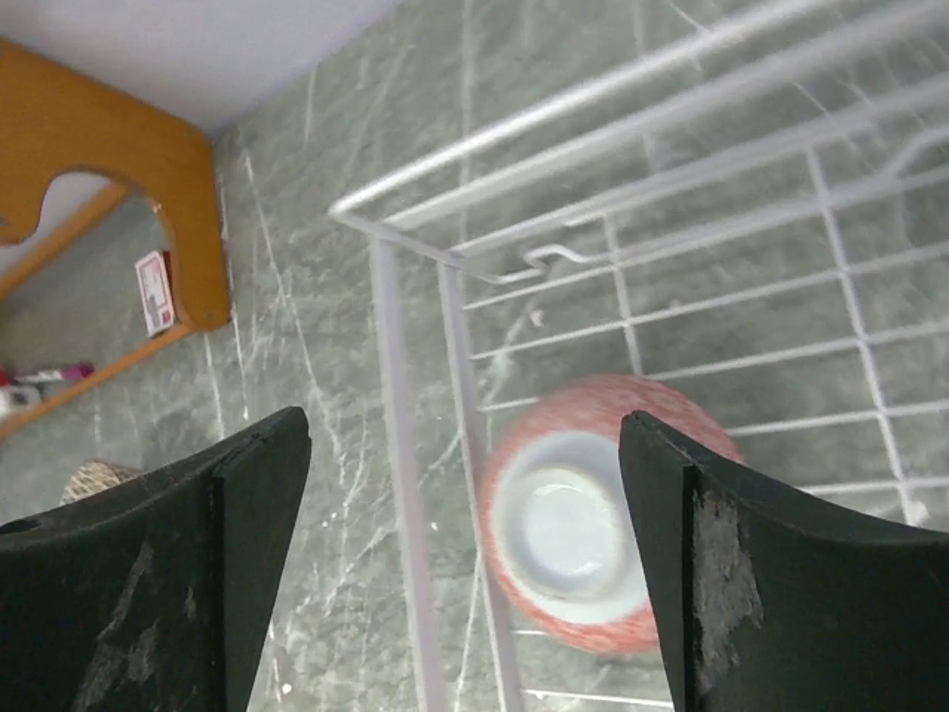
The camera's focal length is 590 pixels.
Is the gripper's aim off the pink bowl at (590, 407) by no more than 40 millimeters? Nope
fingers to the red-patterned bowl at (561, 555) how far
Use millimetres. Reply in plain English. Distance from the claw tips to the red-patterned bowl at (561, 555) is estimated at 83 millimeters.
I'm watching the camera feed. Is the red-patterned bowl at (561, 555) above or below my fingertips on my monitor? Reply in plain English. In the image, the red-patterned bowl at (561, 555) is below the fingertips.
